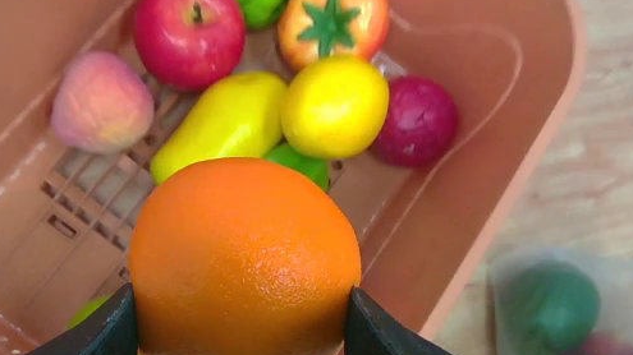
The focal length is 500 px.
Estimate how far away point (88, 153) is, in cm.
36.3
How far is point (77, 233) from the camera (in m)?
0.358
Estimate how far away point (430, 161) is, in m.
0.367
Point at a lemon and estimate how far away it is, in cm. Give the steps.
Location: (335, 107)
Opposite edges: (283, 107), (388, 107)
Size in pixels = 388 − 283 = 105 px
True size ≈ 6.7 cm
Depth = focal length × true size / size in pixels = 500 × 6.7 / 105 = 31.9 cm
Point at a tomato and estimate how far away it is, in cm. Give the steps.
Location: (333, 21)
Opposite edges: (279, 22), (388, 8)
Size in pixels = √((388 − 279)² + (22 − 8)²) = 110 px
True size ≈ 7.6 cm
Depth = focal length × true size / size in pixels = 500 × 7.6 / 110 = 34.5 cm
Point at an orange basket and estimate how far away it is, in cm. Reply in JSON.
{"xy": [546, 87], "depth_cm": 28.6}
